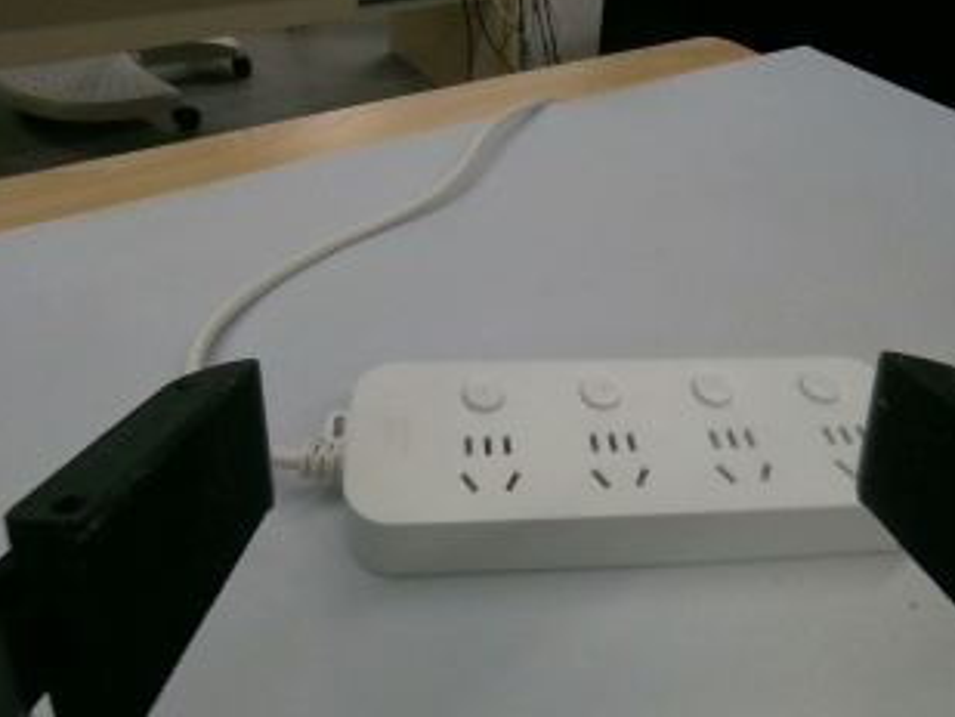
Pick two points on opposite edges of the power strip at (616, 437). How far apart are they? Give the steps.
Physical size ~ 7.2 cm
Edge pixels: (613, 362), (621, 562)
Size in the image = sqrt((621 - 613)**2 + (562 - 362)**2) = 200 px
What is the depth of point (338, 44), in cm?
210.1
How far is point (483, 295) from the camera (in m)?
0.322
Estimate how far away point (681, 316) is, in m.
0.320
